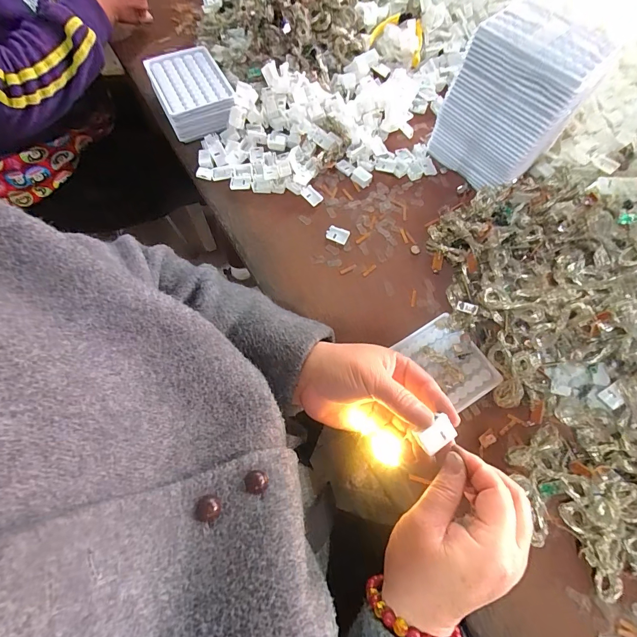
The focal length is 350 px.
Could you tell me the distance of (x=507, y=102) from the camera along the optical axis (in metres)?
0.405

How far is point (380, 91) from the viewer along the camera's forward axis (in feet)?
1.780

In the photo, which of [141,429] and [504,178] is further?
[504,178]

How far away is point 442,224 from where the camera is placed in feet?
1.489

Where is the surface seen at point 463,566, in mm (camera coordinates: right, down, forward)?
(84, 144, 205)

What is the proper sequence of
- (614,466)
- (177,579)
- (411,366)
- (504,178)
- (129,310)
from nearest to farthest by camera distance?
(177,579)
(129,310)
(411,366)
(614,466)
(504,178)

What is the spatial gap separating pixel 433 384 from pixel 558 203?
30.4 cm

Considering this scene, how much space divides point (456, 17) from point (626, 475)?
72.9 centimetres

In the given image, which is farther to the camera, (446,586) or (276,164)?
(276,164)

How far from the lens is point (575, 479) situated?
0.337 m

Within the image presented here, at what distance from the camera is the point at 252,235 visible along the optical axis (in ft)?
1.478

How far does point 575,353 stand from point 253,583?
351 mm

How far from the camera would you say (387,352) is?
0.300 metres

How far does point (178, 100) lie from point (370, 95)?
0.910 ft

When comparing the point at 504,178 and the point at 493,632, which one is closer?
the point at 493,632

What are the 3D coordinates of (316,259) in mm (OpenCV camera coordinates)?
(-3, -74, 440)

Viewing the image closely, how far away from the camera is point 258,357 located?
0.298 metres

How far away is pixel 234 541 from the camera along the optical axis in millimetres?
208

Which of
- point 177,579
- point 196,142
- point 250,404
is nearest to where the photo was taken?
point 177,579

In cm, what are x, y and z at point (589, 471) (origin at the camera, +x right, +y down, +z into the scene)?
(26.0, 14.7, 34.0)

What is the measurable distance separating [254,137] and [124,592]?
521 mm

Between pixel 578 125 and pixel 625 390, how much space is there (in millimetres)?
363

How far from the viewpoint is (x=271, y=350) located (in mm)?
293
